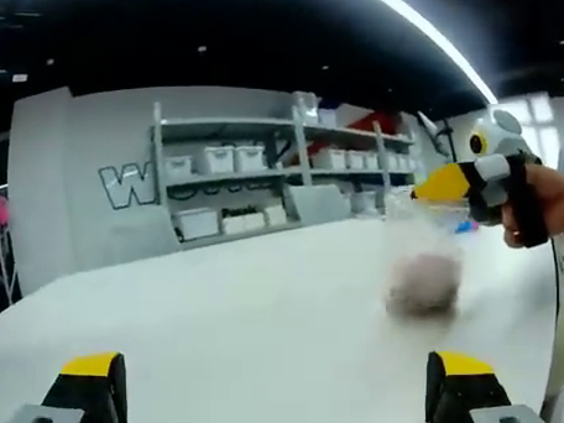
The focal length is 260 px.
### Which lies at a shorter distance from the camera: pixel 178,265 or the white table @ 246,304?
The white table @ 246,304

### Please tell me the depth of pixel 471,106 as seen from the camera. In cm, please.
425.0 centimetres

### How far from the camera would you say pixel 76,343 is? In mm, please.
210 millimetres

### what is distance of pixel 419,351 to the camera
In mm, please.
150 millimetres

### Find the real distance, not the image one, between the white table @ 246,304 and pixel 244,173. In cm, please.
249.7 centimetres

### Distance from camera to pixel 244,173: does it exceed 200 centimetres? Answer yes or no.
Yes

